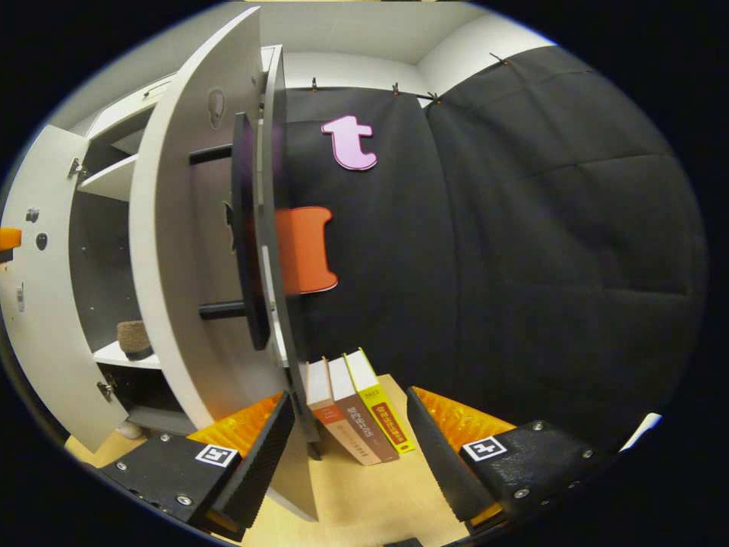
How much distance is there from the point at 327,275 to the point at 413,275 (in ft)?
1.054

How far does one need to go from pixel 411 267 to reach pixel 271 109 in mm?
745

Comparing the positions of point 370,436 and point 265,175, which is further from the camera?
point 370,436

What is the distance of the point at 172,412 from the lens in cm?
34.2

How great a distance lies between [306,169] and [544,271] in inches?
35.11

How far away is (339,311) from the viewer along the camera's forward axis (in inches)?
33.27

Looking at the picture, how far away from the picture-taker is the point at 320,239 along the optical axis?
2.655ft

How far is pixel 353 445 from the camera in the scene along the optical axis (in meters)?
0.352

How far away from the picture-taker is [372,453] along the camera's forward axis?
364 mm

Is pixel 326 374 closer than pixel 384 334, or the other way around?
pixel 326 374

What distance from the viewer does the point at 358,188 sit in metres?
0.845

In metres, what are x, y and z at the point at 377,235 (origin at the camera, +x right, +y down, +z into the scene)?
(0.047, -0.157, 0.866)

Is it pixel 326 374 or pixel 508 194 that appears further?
pixel 508 194

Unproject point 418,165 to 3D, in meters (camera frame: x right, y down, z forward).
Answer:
(0.237, -0.513, 0.915)

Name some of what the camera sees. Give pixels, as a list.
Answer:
- wooden floor (359, 501)

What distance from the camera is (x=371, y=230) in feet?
2.825

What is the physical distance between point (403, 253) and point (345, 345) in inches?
17.41

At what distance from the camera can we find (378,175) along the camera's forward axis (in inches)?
34.13
